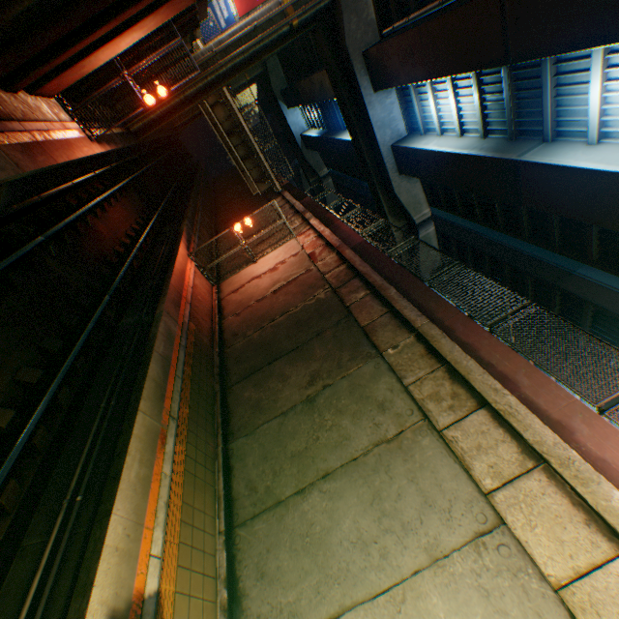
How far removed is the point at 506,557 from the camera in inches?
168

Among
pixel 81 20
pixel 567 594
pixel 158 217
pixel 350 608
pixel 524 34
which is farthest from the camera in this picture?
pixel 158 217

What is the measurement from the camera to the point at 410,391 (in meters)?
6.71

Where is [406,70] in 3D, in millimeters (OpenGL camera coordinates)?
(4834, 11904, -15391)

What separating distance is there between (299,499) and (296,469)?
0.61m

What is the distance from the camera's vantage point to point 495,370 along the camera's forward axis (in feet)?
20.9

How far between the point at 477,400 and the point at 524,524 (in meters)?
2.01

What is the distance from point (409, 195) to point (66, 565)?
24933mm

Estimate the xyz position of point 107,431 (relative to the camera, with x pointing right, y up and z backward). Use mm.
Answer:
(-3955, -2400, -6070)

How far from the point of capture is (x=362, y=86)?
1884cm

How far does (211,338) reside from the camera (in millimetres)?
11766

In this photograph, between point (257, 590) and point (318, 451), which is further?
point (318, 451)

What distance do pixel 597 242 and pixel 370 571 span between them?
15718mm

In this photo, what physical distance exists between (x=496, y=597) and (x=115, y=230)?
1480cm

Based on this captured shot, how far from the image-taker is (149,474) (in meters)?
5.57

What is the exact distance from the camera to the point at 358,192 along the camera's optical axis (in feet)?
127

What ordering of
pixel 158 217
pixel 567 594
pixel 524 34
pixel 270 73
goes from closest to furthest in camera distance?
pixel 567 594 < pixel 524 34 < pixel 158 217 < pixel 270 73

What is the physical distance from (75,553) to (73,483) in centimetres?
114

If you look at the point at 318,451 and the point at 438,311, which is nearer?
the point at 318,451

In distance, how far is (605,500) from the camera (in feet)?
13.4

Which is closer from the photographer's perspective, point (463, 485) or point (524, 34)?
point (463, 485)

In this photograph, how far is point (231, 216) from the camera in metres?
25.5

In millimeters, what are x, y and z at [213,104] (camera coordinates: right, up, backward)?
(-6607, 14045, -21250)
